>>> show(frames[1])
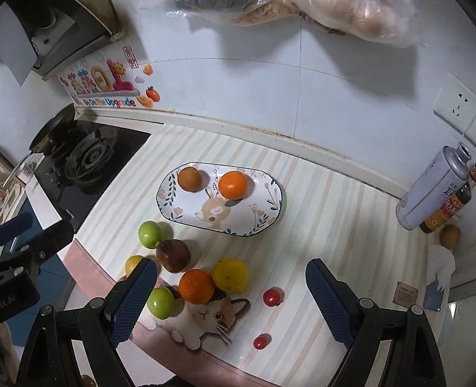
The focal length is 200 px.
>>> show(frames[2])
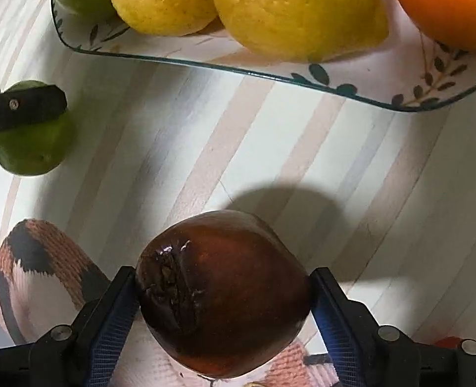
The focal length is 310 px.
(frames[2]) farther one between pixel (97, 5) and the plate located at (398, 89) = Pixel (97, 5)
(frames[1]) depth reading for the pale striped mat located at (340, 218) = 37.9 cm
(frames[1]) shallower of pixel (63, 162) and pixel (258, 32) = Pixel (258, 32)
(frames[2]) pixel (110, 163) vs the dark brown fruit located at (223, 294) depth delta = 8.1 cm
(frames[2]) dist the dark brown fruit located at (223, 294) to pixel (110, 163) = 11.5 cm
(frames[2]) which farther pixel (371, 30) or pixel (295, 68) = Pixel (295, 68)
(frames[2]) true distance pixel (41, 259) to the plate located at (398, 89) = 23.4 cm
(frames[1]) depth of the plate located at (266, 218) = 38.2 cm
